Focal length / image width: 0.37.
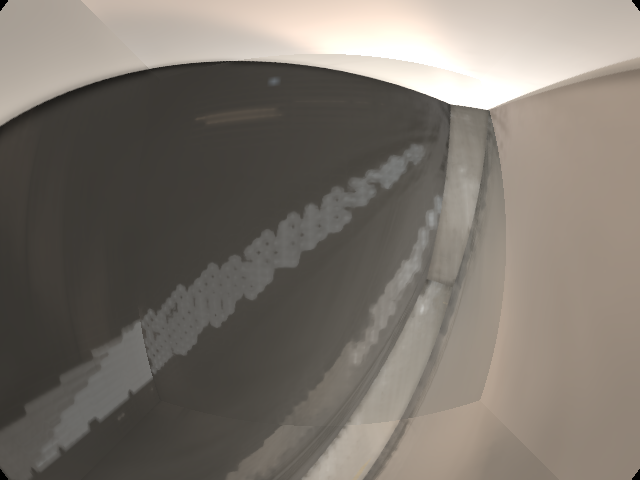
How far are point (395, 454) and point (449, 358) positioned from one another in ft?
0.665

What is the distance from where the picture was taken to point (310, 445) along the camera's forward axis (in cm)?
38.2

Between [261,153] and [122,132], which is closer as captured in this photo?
[122,132]

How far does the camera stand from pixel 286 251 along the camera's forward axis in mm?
163

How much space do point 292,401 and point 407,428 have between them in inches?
11.79

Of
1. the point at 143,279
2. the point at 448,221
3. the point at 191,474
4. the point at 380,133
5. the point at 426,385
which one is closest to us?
the point at 143,279

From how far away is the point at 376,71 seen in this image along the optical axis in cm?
15.7

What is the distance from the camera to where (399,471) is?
178mm

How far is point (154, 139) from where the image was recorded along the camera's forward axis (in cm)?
7.3

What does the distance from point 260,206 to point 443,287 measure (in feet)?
4.133

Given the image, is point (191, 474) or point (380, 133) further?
point (380, 133)

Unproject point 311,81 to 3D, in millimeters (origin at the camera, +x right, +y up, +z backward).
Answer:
(-6, 106, -135)

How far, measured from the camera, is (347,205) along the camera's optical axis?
21.9cm

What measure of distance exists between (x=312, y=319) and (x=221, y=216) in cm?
14.7

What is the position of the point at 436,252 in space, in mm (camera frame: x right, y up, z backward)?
(595, -64, -1110)

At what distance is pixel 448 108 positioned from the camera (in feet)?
2.278

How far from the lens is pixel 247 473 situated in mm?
197

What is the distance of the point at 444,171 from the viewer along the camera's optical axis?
83.3 centimetres

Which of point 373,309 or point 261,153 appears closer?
point 261,153

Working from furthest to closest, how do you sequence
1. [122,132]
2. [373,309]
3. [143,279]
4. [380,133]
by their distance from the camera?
1. [373,309]
2. [380,133]
3. [143,279]
4. [122,132]

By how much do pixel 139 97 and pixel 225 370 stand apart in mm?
164

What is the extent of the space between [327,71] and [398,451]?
1.703 ft

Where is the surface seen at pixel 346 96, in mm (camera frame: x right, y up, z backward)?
(22, 119, -171)
